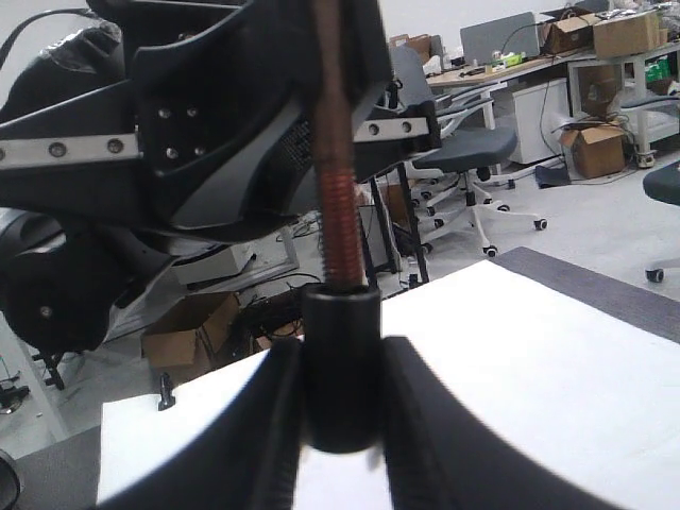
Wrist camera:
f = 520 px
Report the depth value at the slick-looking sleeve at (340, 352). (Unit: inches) 4.2in
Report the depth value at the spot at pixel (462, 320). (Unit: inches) 27.1in
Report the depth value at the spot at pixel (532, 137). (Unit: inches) 139.4in
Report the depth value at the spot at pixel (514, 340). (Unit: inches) 24.4in
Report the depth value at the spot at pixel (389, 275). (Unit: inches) 102.3in
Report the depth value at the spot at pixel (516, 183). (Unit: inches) 135.8in
